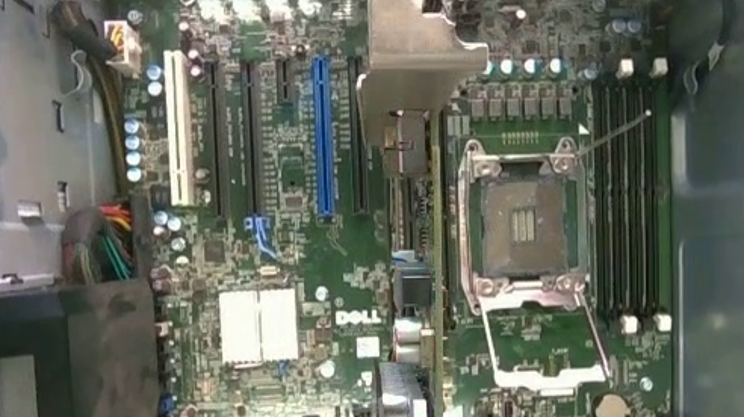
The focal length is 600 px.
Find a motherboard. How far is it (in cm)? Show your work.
Position in the image: (283, 234)
Endpoints: (154, 223), (667, 196)
Apparent size = sqrt((667 - 154)**2 + (223 - 196)**2) = 514 px
Actual size ~ 30.2 cm
Depth = focal length * actual size / apparent size = 600 * 30.2 / 514 = 35.3 cm
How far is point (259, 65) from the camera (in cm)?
34.4
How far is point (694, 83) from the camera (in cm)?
33.0
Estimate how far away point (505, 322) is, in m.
0.357
